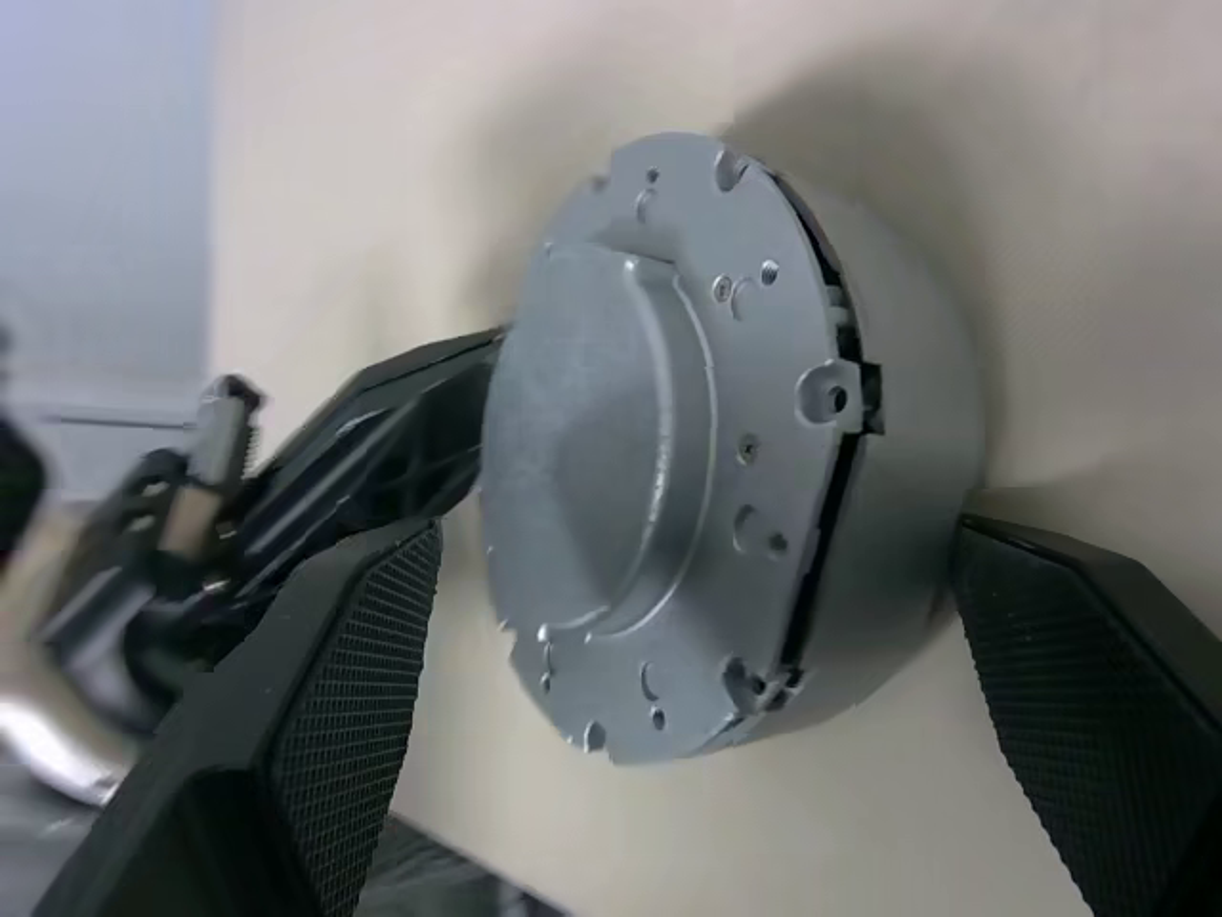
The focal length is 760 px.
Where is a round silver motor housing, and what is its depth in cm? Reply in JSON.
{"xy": [736, 430], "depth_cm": 8.8}
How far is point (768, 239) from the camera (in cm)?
8.5
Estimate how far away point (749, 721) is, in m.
0.09
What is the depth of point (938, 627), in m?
0.10
